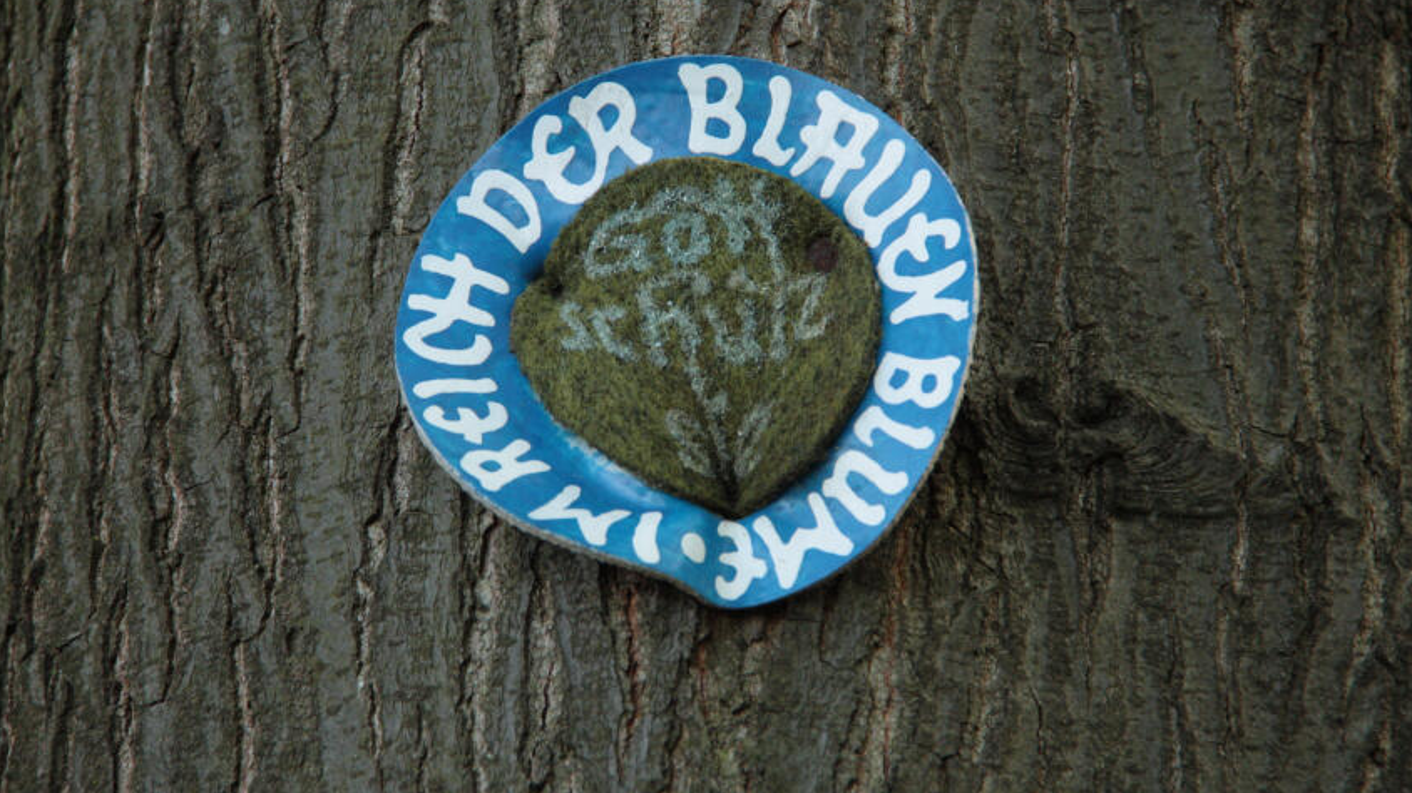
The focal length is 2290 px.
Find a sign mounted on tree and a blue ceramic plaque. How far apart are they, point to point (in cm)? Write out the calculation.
Sign mounted on tree: pixel (695, 323), depth ≈ 63.1 cm
Blue ceramic plaque: pixel (551, 194), depth ≈ 64.3 cm
Offset across the image ≈ 5.4 cm
Depth offset = 64.3 − 63.1 = 1.2 cm
Straight-line distance = √(offset across the image² + depth offset²) = √(5.4² + 1.2²) = 5.5 cm
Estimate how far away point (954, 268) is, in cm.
61.3
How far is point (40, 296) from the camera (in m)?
0.699
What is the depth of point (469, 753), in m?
0.617
